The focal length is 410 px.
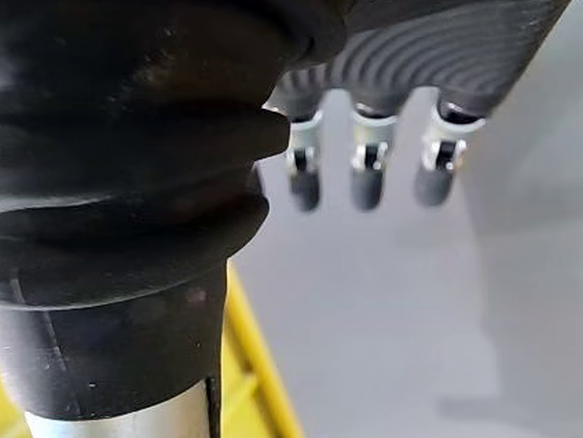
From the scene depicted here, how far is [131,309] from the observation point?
68mm

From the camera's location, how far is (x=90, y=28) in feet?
0.156

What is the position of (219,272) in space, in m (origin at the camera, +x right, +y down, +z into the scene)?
(-0.013, 0.010, 0.076)

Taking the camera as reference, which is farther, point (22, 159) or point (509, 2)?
point (509, 2)

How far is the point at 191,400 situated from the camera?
0.260 ft

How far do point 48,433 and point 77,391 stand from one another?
12 mm

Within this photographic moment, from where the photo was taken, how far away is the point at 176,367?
75mm

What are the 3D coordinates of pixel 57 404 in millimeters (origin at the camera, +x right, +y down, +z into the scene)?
(-42, 33, 74)

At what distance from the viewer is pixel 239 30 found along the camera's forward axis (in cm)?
6.6

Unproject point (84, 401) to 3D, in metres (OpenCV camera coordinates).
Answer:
(-0.037, 0.033, 0.074)

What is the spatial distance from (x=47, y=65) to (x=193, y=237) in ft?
0.087

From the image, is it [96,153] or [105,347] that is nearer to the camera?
[96,153]

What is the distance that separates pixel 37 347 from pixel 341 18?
3.06 inches

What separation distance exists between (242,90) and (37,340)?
5.2 cm

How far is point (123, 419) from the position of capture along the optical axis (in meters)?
0.076

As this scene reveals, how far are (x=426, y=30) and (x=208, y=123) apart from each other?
60mm

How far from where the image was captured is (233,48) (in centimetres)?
6.6

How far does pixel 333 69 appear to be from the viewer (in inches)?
4.24

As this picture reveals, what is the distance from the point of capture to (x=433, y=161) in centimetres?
17.0

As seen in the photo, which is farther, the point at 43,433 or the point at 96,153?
the point at 43,433
